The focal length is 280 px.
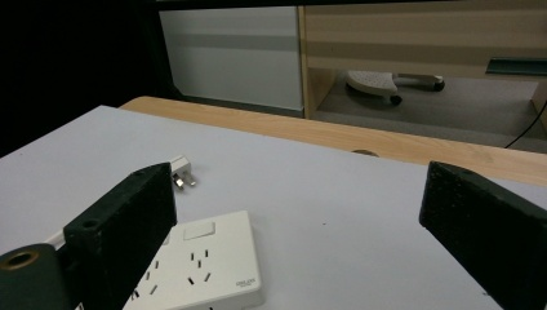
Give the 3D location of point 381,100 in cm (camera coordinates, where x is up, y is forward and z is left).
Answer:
(33.2, 170.1, -65.7)

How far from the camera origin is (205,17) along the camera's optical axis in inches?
56.42

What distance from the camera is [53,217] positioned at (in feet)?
1.117

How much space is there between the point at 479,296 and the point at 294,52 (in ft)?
4.367

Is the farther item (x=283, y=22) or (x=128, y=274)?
(x=283, y=22)

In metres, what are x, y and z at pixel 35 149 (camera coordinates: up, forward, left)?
(0.010, 0.482, 0.412)

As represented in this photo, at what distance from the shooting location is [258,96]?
1597mm

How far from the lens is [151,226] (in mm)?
78

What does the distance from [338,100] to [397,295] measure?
163.2 centimetres

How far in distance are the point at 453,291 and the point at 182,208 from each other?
0.908 ft

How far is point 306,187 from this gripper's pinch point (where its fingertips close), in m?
0.228

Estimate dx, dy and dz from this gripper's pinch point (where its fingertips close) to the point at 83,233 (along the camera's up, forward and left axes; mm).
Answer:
(-10, -55, 48)

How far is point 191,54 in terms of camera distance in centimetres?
158.0

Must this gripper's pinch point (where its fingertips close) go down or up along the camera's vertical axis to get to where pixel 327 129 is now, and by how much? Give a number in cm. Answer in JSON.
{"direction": "up", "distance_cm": 4.8}

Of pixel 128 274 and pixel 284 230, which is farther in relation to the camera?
pixel 284 230

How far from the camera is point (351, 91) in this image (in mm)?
1836

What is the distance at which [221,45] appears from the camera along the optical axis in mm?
1490

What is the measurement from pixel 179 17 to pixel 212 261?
5.077ft

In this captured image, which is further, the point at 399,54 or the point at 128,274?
the point at 399,54

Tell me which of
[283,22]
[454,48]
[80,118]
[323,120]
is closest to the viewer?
[80,118]

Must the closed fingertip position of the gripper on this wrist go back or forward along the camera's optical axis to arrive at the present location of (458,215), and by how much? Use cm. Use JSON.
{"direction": "back", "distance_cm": 3.3}

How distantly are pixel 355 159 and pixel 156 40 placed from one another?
1.202m

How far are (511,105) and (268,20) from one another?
1377 mm

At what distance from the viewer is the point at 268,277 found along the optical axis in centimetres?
25.0

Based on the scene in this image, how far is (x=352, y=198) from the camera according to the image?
0.314 metres

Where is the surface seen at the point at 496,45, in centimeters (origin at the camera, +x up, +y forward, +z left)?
(43.5, 111.3, -89.2)

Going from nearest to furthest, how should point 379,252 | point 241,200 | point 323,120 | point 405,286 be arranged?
point 405,286
point 379,252
point 241,200
point 323,120
